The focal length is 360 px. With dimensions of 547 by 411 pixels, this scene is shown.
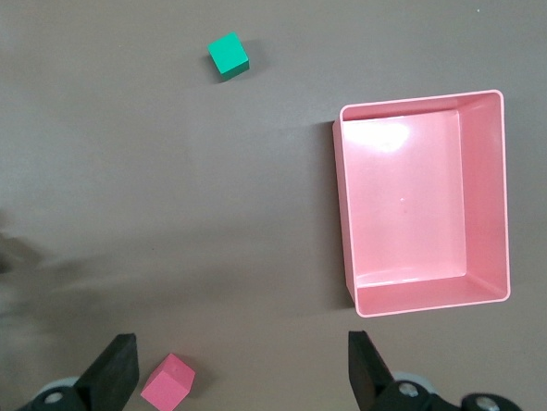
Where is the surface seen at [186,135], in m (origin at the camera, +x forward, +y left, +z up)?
(0.609, 0.149, 0.119)

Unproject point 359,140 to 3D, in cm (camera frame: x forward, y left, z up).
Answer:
(61.9, -14.8, 11.2)

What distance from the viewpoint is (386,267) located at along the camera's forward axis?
2.120ft

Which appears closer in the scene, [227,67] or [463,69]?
[227,67]

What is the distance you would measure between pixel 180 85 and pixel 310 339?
504 millimetres

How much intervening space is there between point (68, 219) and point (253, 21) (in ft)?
1.524

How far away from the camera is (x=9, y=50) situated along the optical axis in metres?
0.581

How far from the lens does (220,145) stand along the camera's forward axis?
2.011ft

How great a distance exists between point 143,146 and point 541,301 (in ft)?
2.526

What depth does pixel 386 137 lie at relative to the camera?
2.036ft

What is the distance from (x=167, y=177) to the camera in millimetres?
615

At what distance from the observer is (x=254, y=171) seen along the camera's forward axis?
24.40 inches

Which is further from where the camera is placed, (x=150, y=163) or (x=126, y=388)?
(x=150, y=163)

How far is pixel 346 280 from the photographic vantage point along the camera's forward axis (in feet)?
2.049

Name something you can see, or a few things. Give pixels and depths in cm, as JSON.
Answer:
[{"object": "pink bin", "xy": [422, 202], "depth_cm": 63.5}]

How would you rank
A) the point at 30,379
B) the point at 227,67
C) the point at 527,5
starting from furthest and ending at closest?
the point at 30,379 → the point at 527,5 → the point at 227,67

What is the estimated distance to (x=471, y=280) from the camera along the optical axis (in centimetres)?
63.0

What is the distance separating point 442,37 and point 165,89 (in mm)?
476
